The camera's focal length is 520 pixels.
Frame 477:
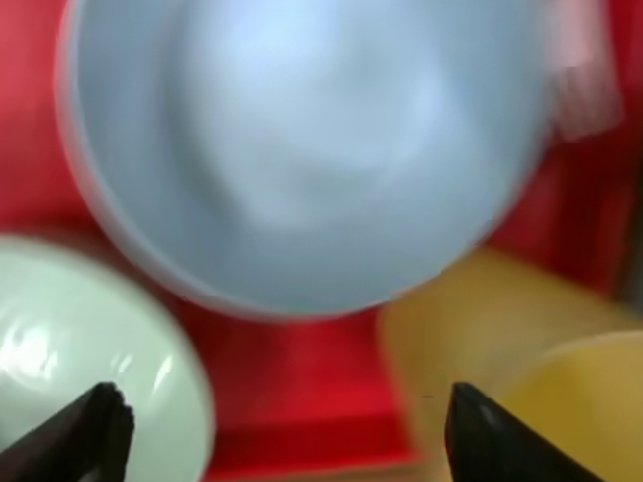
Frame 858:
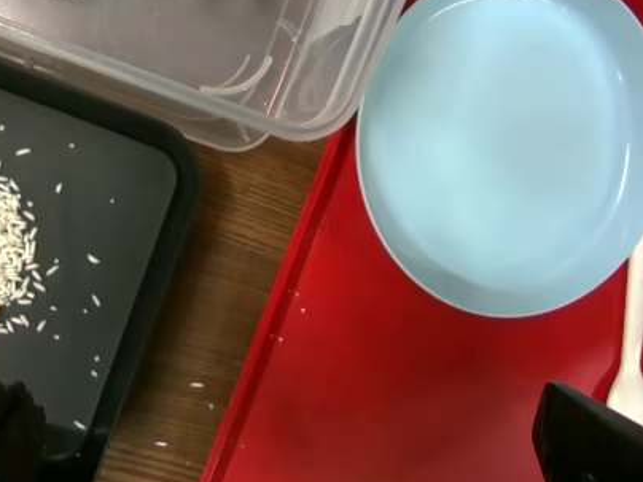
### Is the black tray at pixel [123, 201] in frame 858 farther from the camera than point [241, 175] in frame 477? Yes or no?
yes

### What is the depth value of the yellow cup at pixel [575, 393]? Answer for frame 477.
~15.7cm

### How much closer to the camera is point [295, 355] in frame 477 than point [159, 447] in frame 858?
6.5cm

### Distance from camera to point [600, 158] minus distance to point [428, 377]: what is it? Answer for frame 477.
~3.9cm

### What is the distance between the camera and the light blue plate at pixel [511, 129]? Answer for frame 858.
~29.2cm

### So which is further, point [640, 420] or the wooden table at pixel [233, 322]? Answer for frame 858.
point [640, 420]

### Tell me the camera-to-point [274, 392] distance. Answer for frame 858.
~27.8cm

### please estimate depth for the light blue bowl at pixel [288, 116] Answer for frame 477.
~16.8cm

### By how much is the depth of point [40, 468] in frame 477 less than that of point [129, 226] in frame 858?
18.4cm

